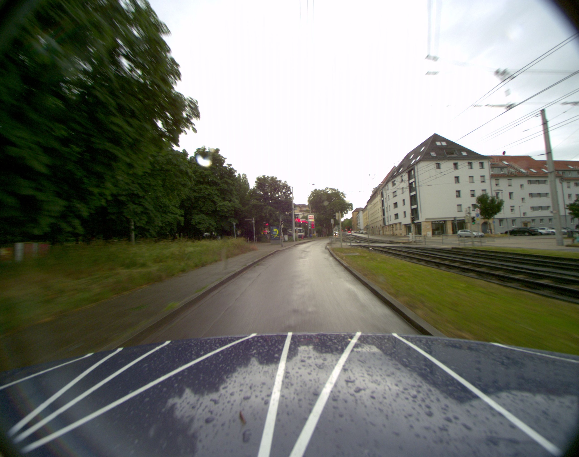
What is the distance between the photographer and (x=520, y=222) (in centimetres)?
4499

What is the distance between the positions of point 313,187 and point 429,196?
28.3 metres

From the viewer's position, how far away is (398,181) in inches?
2130

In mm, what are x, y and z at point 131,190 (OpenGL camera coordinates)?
(-10896, 2726, -13931)

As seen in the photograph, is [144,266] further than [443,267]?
No

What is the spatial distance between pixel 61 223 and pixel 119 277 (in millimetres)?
4712

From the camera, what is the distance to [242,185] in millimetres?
47598

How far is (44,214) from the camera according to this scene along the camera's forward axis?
459cm

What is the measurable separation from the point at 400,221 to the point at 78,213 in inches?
2333

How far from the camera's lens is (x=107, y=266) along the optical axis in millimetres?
6623

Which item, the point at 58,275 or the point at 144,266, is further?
the point at 144,266

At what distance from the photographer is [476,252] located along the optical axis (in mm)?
13468

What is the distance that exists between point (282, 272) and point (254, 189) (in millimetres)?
33092

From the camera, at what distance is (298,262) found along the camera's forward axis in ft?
38.5

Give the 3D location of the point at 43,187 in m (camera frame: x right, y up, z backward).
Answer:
(-5.59, 0.97, -4.61)

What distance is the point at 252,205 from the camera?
37324 mm

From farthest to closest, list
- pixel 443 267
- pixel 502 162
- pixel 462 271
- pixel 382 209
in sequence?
pixel 382 209, pixel 502 162, pixel 443 267, pixel 462 271

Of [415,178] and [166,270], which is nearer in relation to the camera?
[166,270]

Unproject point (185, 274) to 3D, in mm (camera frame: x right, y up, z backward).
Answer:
(-4065, -1673, -7834)

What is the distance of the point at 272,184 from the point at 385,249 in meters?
28.6

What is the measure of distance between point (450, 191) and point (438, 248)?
34080mm

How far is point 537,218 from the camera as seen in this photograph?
4583 cm

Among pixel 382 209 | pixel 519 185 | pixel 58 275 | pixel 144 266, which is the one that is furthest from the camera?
pixel 382 209
